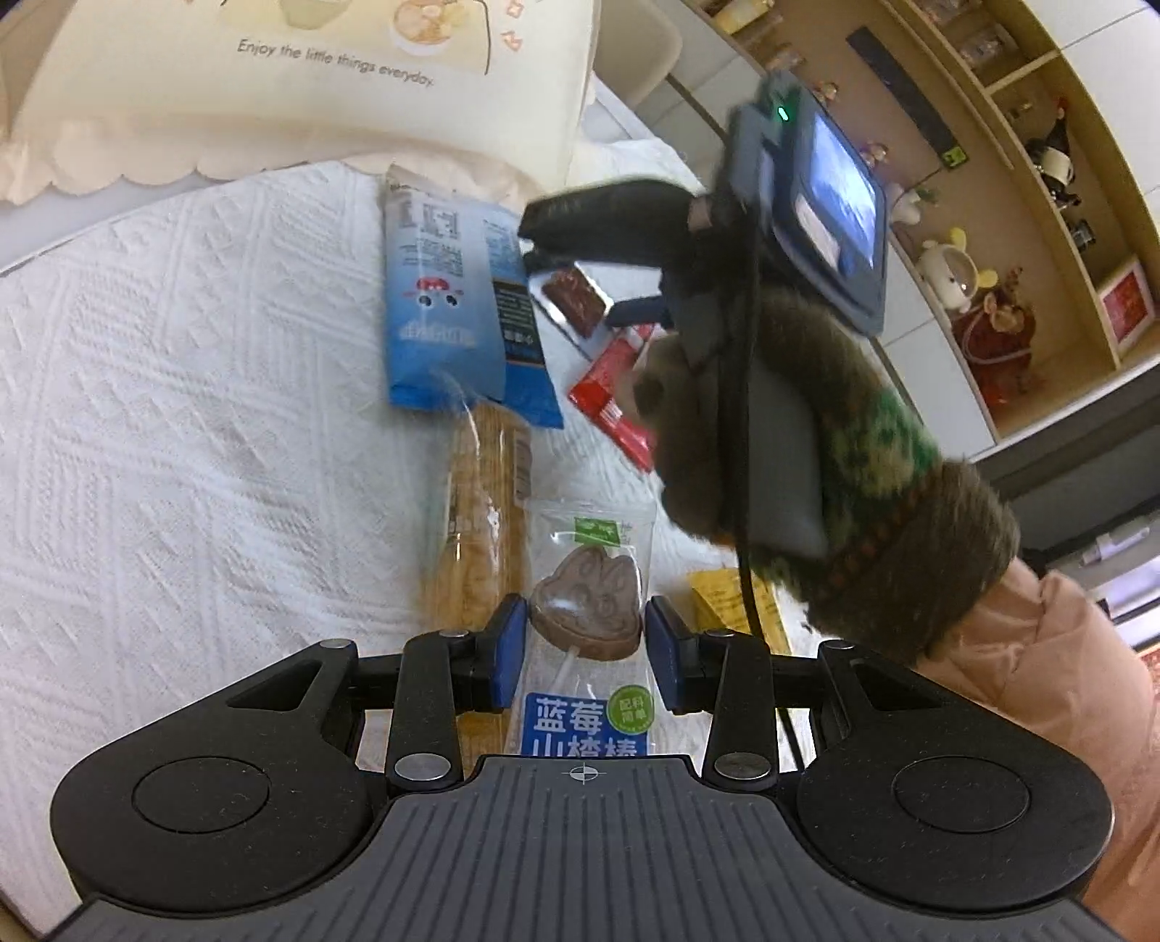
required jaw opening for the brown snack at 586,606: 2.8 centimetres
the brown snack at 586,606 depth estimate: 13.4 centimetres
